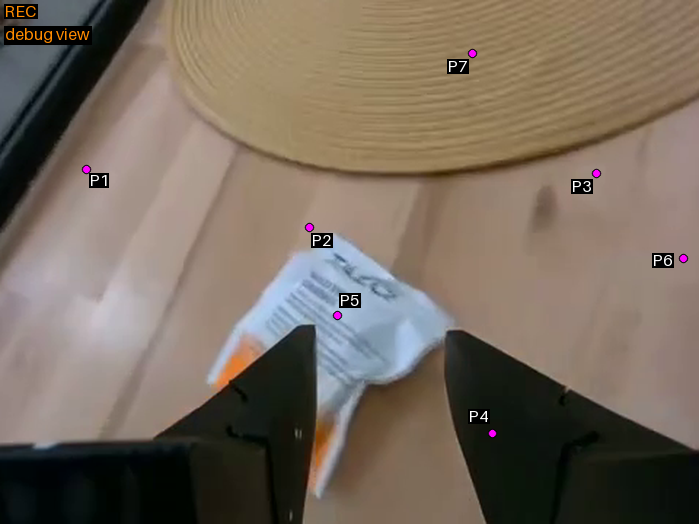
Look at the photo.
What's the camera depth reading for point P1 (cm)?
26.3 cm
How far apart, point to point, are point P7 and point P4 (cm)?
17.8 cm
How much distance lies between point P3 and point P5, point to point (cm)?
10.5 cm
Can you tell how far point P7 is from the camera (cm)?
20.8 cm
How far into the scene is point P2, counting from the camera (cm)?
19.7 cm
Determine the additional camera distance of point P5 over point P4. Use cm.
8.6 cm
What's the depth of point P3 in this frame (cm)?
16.8 cm
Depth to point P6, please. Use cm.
14.8 cm
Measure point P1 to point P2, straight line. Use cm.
15.1 cm
